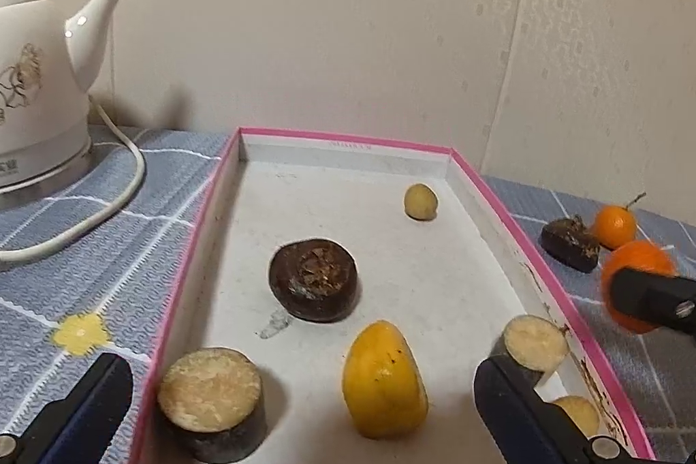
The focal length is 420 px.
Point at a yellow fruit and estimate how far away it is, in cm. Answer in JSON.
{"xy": [383, 385], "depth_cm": 13.9}
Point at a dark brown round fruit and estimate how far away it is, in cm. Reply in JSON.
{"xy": [311, 274], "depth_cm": 19.2}
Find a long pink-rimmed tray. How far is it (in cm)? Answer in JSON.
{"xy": [451, 281], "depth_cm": 23.3}
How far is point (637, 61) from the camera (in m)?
0.294
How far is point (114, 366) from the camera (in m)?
0.097
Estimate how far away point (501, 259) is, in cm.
24.8
